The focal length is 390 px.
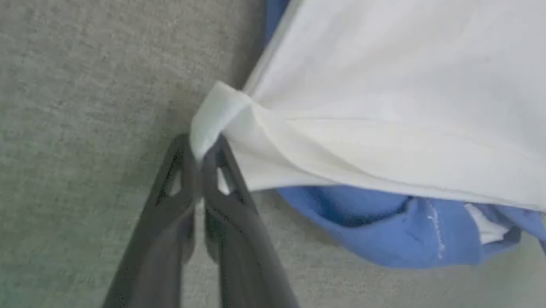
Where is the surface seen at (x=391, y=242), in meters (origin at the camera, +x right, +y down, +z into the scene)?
(0.044, 0.033, 0.164)

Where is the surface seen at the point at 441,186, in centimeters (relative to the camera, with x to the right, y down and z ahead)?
(6.4, 1.2, 17.1)

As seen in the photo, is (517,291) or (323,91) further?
(517,291)

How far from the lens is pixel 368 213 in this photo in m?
0.159

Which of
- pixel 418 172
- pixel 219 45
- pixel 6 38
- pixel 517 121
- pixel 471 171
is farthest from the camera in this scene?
pixel 517 121

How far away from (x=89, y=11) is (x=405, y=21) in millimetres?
111

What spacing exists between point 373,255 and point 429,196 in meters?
0.032

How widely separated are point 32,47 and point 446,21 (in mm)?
147

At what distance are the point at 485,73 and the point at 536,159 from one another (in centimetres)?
8.5

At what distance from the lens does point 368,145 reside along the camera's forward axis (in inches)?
5.71

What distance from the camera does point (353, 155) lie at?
139 millimetres

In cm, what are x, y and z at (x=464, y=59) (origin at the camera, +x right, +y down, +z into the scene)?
(7.4, -3.8, 16.9)

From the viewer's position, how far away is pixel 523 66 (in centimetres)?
19.6

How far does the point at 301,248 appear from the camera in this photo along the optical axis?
0.173m

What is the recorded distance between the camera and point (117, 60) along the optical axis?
3.92 inches

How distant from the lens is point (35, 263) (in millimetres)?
95

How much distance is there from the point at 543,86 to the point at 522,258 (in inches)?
9.45

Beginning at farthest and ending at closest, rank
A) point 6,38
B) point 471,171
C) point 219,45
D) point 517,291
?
point 517,291 → point 471,171 → point 219,45 → point 6,38

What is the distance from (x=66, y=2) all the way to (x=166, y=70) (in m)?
0.033

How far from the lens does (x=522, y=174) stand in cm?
22.7

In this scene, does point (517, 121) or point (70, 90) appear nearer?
point (70, 90)

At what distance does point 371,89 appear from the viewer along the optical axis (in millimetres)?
145

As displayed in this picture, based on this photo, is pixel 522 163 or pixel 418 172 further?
pixel 522 163
